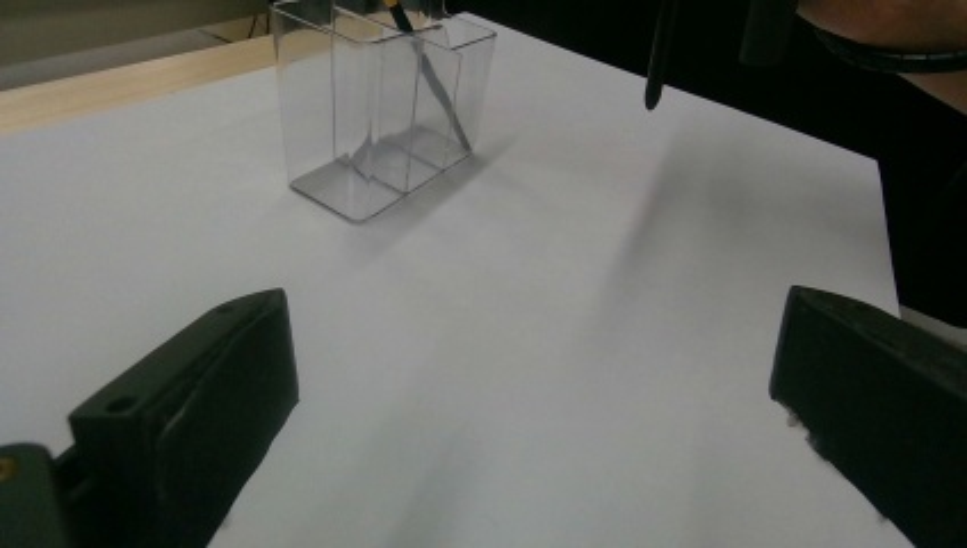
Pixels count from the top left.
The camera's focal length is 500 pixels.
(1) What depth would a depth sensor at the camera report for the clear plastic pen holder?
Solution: 240 millimetres
